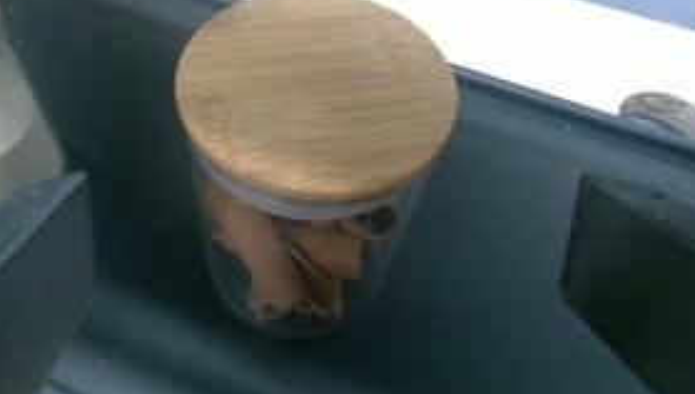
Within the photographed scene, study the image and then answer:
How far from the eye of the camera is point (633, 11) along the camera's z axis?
1269mm

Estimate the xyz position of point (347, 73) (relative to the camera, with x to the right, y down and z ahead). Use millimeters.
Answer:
(0, -30, 131)

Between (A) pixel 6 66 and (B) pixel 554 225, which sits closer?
(A) pixel 6 66

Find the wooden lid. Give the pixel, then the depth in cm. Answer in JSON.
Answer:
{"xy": [315, 160], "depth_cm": 11.6}

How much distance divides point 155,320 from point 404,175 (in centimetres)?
10.9

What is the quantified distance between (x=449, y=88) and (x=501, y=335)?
10.0cm

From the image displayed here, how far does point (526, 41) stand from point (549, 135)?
8.2 cm

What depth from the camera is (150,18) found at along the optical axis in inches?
10.23

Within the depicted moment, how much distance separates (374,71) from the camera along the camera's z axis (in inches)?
5.22

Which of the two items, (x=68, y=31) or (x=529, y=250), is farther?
(x=68, y=31)

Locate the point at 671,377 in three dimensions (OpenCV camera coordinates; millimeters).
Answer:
(44, 25, 83)

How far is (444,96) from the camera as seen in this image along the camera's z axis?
0.13 metres

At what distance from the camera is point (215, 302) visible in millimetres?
187

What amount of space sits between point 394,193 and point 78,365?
12.0 cm

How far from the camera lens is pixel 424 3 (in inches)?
12.27

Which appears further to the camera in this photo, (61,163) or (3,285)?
(61,163)

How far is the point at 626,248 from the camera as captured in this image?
3.52 inches

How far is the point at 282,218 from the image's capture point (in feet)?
0.41
